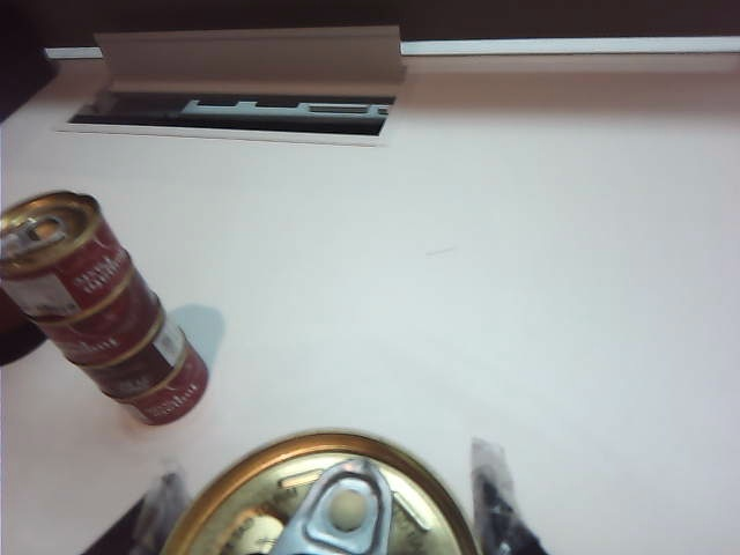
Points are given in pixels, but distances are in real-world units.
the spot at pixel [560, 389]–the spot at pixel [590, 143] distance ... 23.0 centimeters
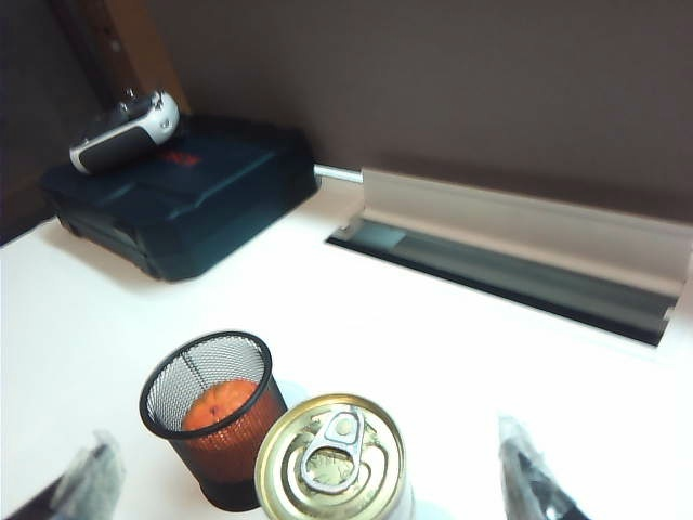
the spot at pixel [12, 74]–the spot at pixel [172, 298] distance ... 230.5 centimeters
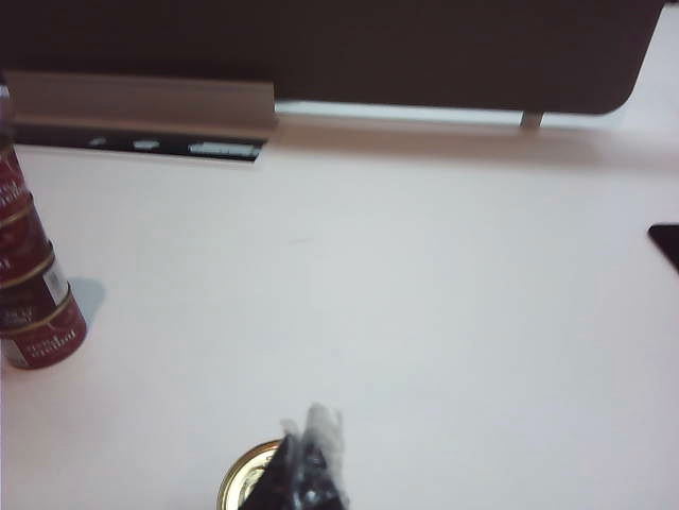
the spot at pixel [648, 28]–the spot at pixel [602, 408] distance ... 43.1 centimeters
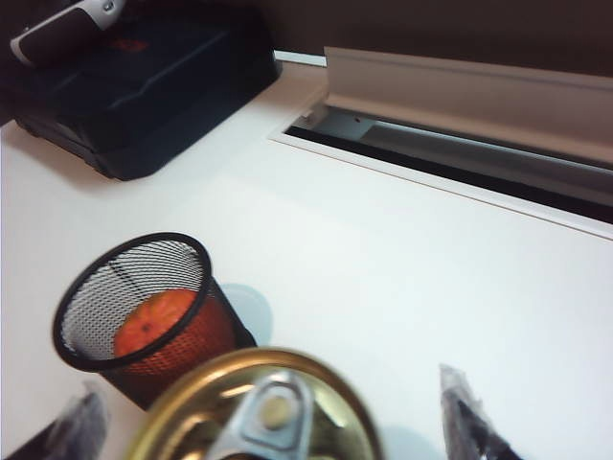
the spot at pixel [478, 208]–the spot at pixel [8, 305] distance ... 43.5 centimeters
